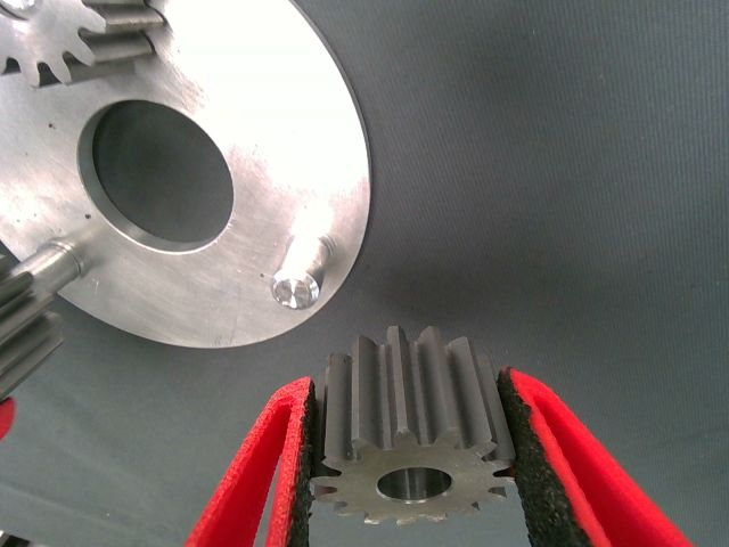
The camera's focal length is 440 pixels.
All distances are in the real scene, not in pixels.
| spatial distance point (242, 131) to point (107, 285) | 3in |
| the bare pin at (299, 284) depth | 5in |
| depth reading for point (601, 305) | 6in |
